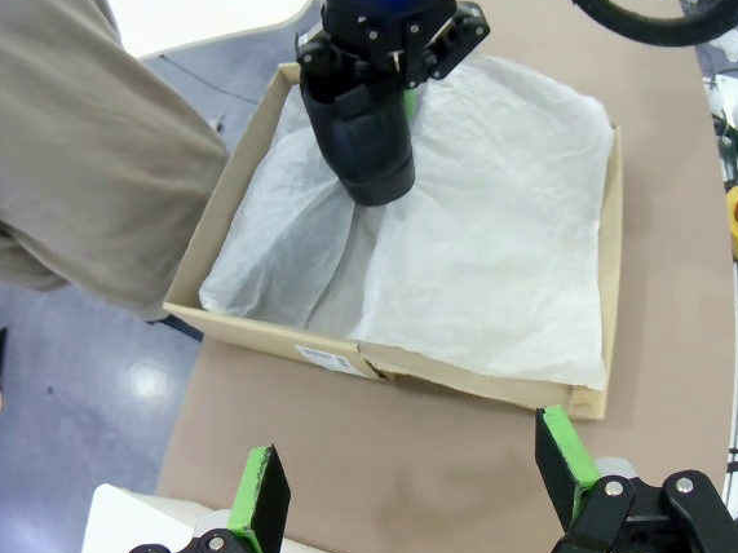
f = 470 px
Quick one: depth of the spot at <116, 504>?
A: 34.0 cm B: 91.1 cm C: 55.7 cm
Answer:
A
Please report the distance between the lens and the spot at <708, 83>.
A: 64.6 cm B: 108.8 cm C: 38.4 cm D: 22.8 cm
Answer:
A
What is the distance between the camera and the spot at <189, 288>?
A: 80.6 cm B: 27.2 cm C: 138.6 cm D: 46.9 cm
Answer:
D
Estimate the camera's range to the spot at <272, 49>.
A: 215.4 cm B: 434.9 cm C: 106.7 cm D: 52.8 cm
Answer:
A
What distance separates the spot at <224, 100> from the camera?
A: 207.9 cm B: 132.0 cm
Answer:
A
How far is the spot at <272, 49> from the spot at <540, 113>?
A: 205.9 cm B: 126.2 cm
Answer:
A
